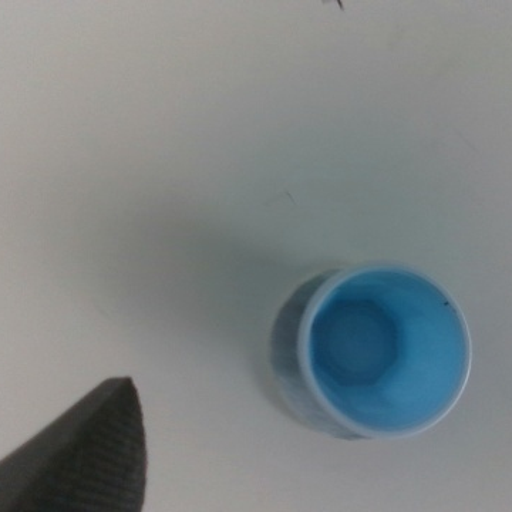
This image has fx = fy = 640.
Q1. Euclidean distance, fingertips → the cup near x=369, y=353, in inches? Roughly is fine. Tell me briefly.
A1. 9 inches in a straight line.

